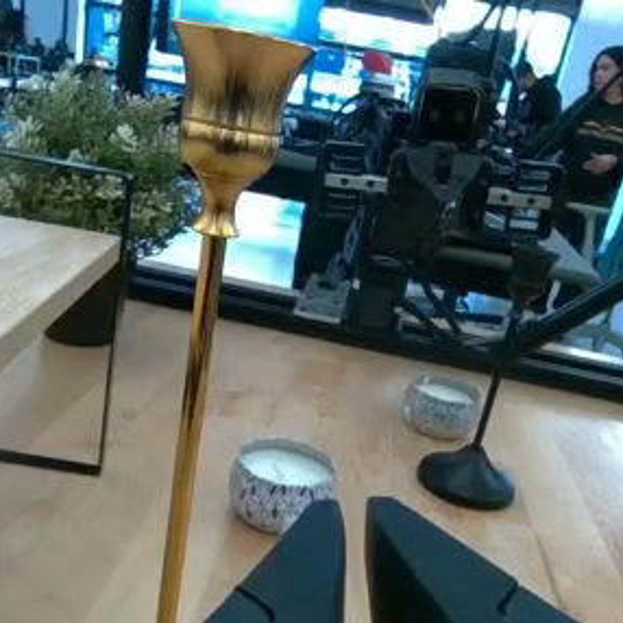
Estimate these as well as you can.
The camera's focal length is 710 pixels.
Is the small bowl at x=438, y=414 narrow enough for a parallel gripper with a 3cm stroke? No
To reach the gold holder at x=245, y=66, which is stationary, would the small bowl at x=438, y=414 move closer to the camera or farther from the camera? closer
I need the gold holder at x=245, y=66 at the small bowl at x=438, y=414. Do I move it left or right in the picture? right
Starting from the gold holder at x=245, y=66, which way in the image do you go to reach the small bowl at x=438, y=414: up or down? down
